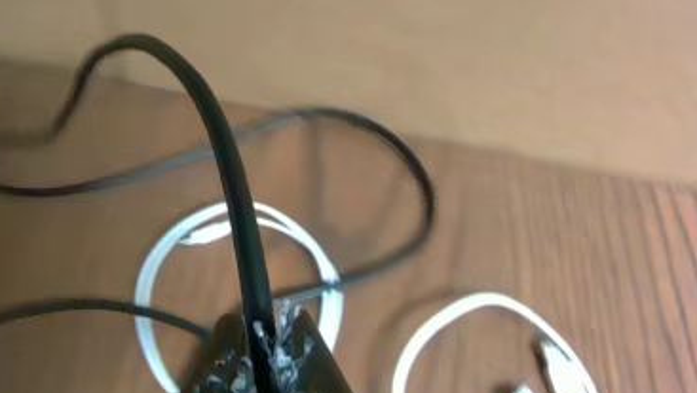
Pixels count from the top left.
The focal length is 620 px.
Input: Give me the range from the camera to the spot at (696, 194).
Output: ~39.0 centimeters
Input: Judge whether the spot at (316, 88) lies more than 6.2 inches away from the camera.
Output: Yep
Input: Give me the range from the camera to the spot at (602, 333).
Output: ~33.8 centimeters
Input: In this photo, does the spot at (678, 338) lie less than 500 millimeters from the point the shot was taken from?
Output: Yep
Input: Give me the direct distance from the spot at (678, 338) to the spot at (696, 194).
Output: ~9.3 centimeters
